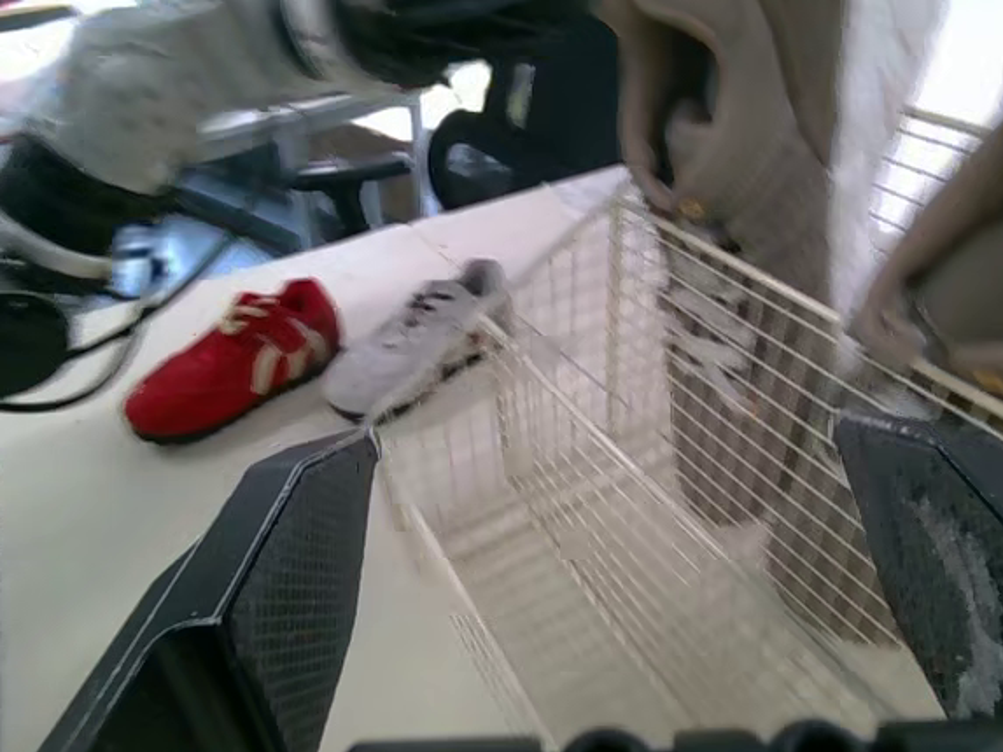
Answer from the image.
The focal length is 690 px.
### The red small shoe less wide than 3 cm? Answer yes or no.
no

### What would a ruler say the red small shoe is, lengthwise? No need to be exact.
roughly 16 cm

